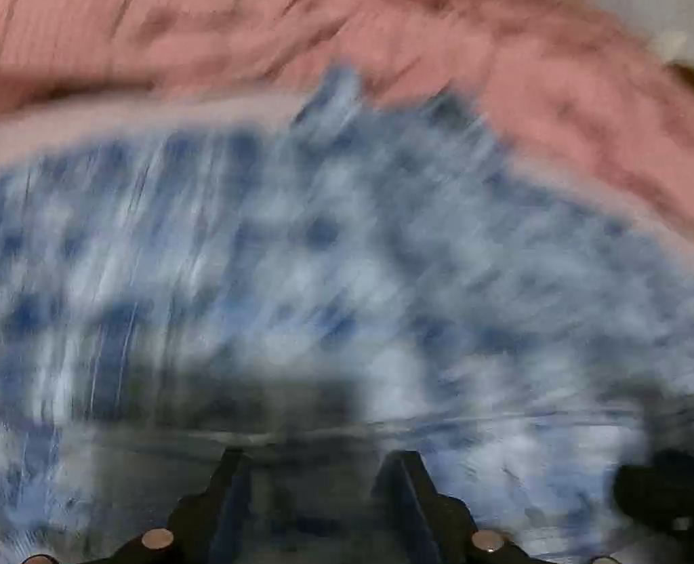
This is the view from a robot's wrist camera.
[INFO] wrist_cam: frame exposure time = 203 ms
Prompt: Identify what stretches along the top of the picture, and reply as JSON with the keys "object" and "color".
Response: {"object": "wrinkled fabric", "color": "pink"}

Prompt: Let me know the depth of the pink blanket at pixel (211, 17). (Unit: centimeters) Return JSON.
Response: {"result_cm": 35.6}

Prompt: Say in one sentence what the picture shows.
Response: The picture shows a robot gripper's dark fingers over a blue and white patterned piece of cloth, with pink fabric behind it.

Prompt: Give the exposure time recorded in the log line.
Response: 203 ms

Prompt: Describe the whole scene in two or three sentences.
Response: A blurry close-up shows a blue and white patterned cloth item lying in front of wrinkled pink fabric. Two dark gripper fingers reach in from the bottom edge, and a shadow falls across the lower part of the blue cloth.

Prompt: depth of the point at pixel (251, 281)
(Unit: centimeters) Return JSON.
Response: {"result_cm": 17.9}

